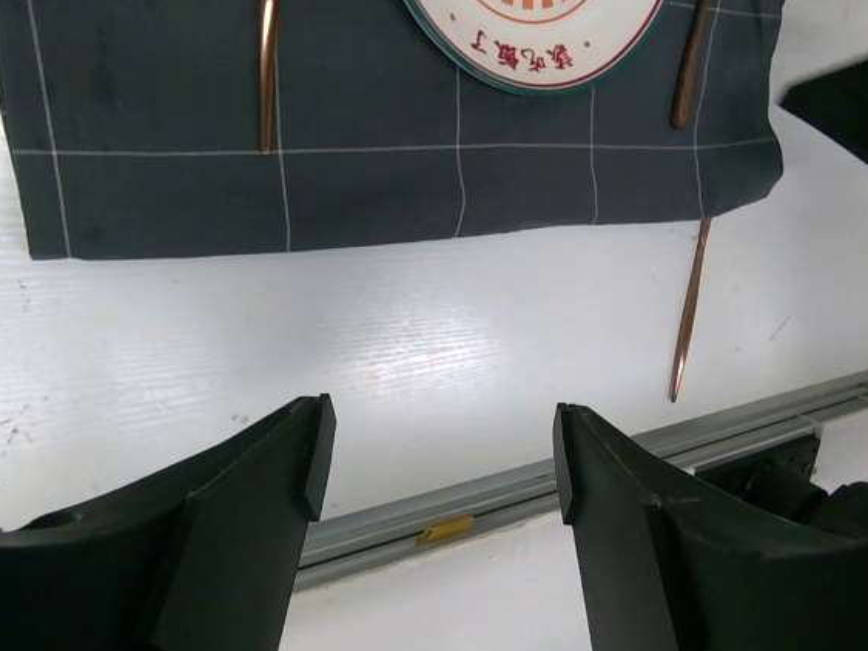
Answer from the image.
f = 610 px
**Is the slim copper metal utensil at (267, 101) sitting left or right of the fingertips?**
I'm going with left.

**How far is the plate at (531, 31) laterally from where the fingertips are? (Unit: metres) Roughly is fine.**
Approximately 0.04 metres to the right.

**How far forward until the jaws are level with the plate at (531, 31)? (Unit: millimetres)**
The plate at (531, 31): 268 millimetres.

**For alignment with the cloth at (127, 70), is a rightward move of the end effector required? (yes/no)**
No

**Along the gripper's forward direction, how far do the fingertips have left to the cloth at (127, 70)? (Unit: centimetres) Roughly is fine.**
17 centimetres in the pointing direction.

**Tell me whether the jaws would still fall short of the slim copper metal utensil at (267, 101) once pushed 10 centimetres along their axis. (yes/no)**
Yes

